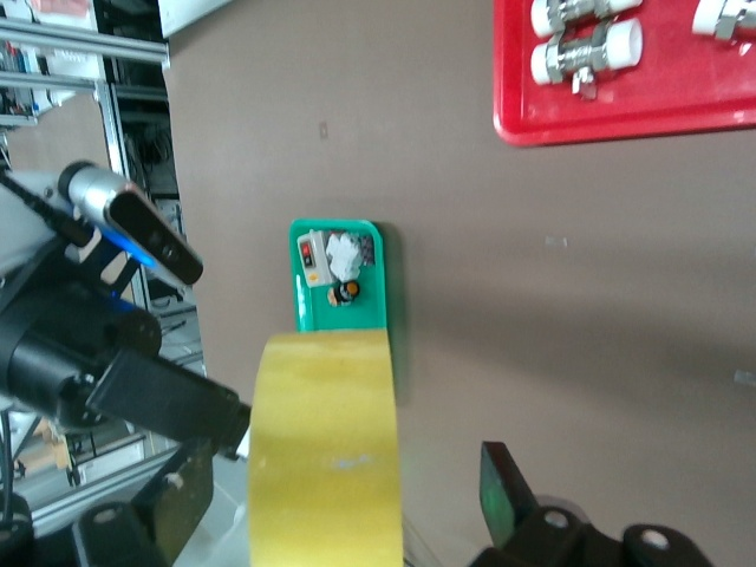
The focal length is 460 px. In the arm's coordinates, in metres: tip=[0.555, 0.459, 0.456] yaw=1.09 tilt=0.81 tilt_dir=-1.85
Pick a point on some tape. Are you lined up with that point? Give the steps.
Tape: pixel (324, 449)
Where the gripper would land if lowered straight down: (350, 451)
Error right in the image ≈ -0.003 m
Error up in the image ≈ 0.004 m
Image right, in the arm's axes = (cos(yaw), sin(yaw)) = (cos(1.09), sin(1.09)) = (0.462, 0.887)
Image up, in the arm's axes = (-sin(yaw), cos(yaw)) = (-0.887, 0.462)
Move = error right × image right + error up × image up = -0.003 × (0.462, 0.887) + 0.004 × (-0.887, 0.462) = (-0.005, -0.001) m
Target = tip + move = (0.555, 0.459) + (-0.005, -0.001) = (0.550, 0.458) m
Length of the move = √((-0.005)² + (-0.001)²) = 0.005 m
Lined up (within 0.02 m)? 0.005 < 0.02, so yes
